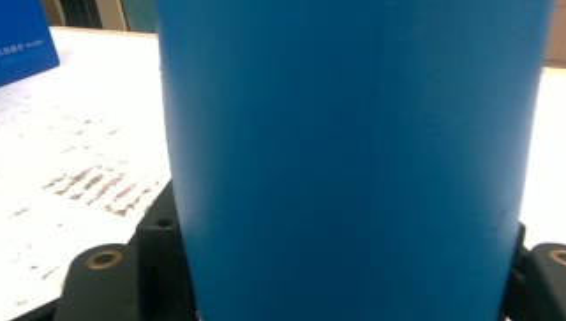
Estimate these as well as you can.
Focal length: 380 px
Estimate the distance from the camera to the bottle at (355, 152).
47 millimeters
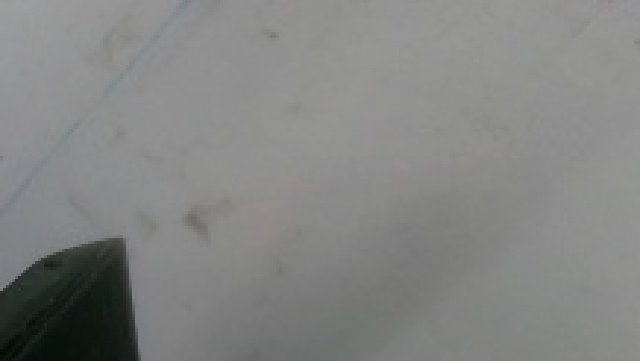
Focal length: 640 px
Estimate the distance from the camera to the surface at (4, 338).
67 millimeters
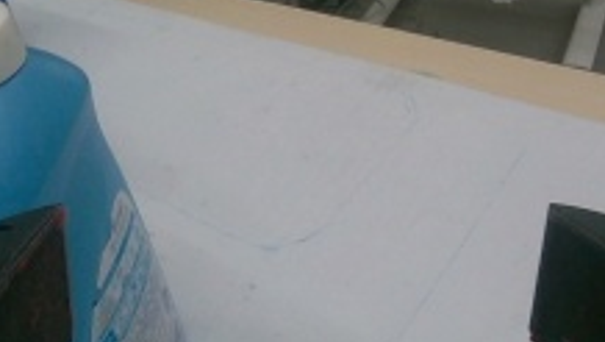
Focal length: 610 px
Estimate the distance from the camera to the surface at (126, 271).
243 millimeters
